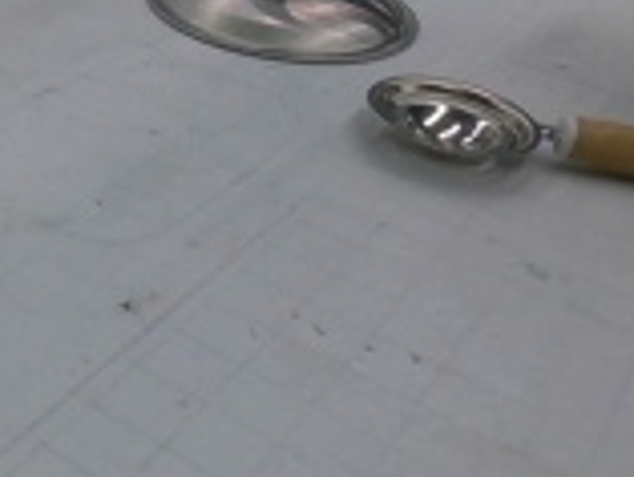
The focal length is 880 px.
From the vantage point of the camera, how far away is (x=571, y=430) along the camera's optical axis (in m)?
0.257

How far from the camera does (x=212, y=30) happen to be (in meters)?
0.449

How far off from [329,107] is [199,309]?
16.4cm

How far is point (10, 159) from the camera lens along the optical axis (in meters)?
0.322

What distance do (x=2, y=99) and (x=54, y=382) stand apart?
171 mm

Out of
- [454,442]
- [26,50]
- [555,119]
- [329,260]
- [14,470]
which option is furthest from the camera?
[555,119]

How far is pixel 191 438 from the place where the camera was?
0.225 m

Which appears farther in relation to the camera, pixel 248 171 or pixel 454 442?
pixel 248 171

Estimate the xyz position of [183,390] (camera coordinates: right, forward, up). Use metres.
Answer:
(-0.037, 0.239, -0.042)

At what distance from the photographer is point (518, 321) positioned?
29.7 cm

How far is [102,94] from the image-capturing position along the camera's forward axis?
37.9cm

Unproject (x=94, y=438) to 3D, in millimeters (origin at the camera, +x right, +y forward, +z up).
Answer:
(-57, 218, -52)

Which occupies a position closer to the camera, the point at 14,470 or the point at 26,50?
the point at 14,470

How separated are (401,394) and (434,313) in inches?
1.72

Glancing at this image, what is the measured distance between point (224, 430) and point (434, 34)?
1.087ft

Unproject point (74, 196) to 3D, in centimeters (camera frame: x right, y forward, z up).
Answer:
(-8.8, 31.0, 1.5)

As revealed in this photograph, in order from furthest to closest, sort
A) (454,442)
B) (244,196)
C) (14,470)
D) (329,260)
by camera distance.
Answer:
(244,196) > (329,260) > (454,442) > (14,470)

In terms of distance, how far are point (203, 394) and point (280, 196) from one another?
0.114 m

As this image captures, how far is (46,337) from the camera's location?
0.805 ft

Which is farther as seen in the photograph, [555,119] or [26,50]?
[555,119]

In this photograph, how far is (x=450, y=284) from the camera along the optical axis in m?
0.307

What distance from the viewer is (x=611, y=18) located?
0.577m

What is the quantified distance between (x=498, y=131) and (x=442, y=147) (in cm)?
2.7
